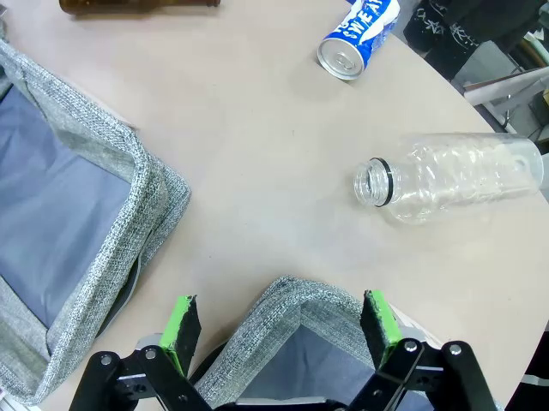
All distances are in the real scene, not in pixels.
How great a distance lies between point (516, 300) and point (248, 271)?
1.149 ft

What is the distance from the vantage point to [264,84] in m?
0.291

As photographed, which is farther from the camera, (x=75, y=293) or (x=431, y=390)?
(x=75, y=293)

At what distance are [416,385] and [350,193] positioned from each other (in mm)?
218

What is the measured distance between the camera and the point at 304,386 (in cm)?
24.9

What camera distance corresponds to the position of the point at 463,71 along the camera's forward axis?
1422 mm

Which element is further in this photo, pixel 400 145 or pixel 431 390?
pixel 400 145

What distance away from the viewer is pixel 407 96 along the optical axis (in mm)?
317

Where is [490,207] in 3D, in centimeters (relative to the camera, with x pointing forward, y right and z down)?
(31.6, 26.4, -0.5)

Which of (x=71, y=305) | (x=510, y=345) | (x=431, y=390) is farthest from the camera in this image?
(x=510, y=345)

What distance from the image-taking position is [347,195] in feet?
0.943

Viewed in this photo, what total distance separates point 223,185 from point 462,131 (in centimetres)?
29.3

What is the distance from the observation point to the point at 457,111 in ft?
1.078

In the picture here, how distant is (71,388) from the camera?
21.6cm

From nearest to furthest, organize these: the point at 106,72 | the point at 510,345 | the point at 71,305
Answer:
the point at 71,305
the point at 106,72
the point at 510,345

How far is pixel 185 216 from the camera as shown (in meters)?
0.261

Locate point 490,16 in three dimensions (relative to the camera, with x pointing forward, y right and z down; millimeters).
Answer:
(734, 755, -686)

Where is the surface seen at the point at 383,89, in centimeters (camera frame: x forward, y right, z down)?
(31.3, 12.0, -13.7)

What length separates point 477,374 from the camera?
0.071m

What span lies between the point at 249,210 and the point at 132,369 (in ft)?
0.643

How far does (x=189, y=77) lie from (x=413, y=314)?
1.078 feet

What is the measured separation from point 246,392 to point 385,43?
412 millimetres

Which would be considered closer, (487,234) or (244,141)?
(244,141)
